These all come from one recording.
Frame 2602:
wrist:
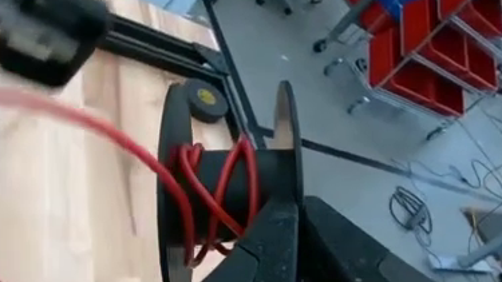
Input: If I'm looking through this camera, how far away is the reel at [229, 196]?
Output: 0.12 m
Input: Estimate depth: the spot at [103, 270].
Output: 0.40 m
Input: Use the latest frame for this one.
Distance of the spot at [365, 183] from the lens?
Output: 2.58 m
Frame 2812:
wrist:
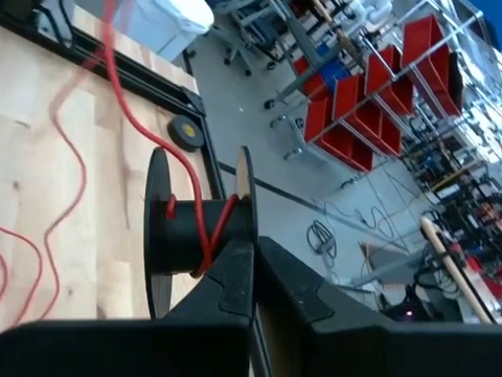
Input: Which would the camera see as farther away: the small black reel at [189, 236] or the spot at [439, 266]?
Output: the spot at [439, 266]
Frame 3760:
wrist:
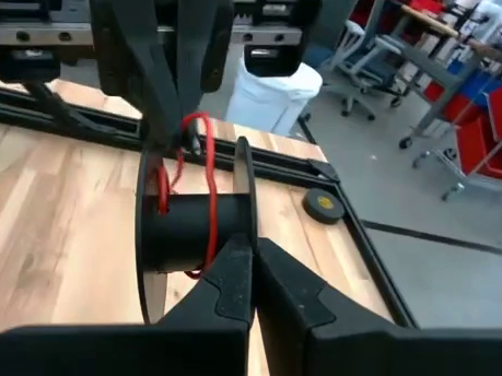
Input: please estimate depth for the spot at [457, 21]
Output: 3.41 m
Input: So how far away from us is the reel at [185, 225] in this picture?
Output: 0.12 m
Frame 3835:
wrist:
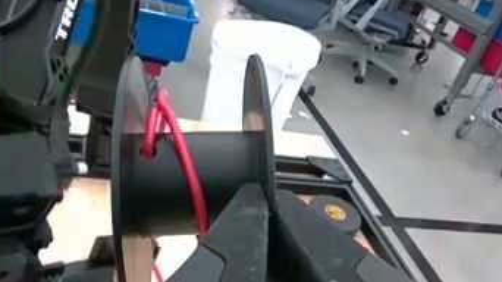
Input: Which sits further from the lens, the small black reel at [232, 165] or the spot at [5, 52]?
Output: the spot at [5, 52]
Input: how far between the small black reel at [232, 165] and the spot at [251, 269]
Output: 0.05 m
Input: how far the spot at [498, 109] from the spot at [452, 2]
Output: 0.84 m
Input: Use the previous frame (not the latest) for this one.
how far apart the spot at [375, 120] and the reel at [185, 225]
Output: 3.94 m
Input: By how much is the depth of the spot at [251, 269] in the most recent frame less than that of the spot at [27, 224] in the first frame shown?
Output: 0.32 m
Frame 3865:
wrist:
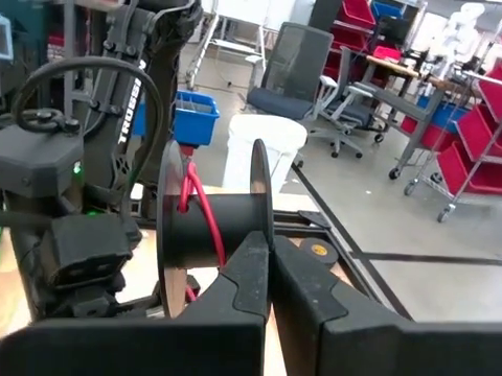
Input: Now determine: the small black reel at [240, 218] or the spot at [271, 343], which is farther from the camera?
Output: the spot at [271, 343]
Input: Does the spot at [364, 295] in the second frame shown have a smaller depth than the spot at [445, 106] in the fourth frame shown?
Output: yes
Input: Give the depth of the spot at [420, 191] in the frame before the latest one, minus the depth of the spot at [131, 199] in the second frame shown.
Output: 2.01 m
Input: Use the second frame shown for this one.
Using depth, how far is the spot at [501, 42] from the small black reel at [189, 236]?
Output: 3.38 m
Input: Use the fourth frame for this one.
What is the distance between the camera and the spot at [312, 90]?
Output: 3.21 m
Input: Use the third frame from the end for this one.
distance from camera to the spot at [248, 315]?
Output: 0.06 m
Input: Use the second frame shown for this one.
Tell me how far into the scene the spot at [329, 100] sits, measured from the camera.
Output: 3.24 m
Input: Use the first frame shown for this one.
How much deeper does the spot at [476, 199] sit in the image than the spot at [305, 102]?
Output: 0.75 m
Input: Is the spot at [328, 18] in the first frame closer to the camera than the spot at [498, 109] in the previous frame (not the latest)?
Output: no
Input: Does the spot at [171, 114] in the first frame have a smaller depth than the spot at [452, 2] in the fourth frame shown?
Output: yes
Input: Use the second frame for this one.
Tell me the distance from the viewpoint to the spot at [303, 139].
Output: 3.20 m
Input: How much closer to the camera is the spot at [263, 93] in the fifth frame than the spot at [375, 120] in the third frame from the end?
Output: 0.81 m
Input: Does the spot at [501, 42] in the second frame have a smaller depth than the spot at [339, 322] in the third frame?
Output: no
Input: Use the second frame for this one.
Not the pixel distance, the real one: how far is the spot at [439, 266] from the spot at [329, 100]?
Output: 1.75 m
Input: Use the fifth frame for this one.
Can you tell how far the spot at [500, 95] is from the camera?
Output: 2.58 m
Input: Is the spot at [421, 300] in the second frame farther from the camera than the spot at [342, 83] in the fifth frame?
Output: no
